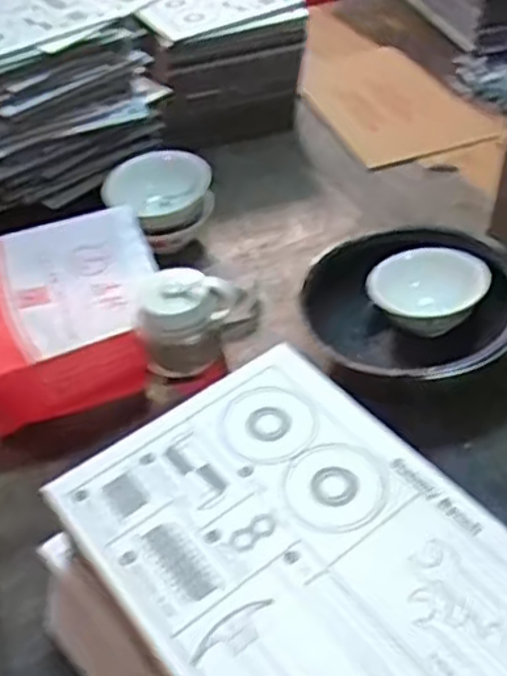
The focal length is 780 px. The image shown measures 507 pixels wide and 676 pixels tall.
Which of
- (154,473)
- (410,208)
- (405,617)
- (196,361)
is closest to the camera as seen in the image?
(405,617)

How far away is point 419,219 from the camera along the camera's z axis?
117.3 centimetres

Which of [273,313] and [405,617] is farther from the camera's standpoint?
[273,313]

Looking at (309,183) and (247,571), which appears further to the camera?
(309,183)

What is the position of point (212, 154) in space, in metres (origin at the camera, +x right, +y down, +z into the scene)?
(-0.068, -0.303, 1.277)

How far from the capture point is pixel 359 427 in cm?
59.7

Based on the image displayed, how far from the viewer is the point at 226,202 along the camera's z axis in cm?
119.5

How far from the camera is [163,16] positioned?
1.217m

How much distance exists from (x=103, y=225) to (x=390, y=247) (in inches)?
13.89

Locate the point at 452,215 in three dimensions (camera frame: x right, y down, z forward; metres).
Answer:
(0.298, -0.183, 1.167)

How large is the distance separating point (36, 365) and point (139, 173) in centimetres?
38.9

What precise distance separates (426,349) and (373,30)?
103.6 centimetres

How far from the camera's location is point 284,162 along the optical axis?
128.0 centimetres

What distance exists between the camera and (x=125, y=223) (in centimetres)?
96.4

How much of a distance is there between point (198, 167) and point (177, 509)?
645 mm

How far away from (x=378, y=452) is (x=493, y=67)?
111.5 cm

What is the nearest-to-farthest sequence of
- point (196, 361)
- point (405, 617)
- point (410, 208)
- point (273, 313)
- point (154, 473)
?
point (405, 617) → point (154, 473) → point (196, 361) → point (273, 313) → point (410, 208)

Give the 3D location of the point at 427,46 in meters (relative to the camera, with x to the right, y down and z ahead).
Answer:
(0.360, -0.603, 1.601)

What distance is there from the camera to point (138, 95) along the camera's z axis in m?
1.193

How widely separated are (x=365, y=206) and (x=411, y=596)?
74.0cm

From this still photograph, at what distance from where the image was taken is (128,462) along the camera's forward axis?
0.591m

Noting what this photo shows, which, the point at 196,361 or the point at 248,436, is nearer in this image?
the point at 248,436

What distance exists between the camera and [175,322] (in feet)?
2.368
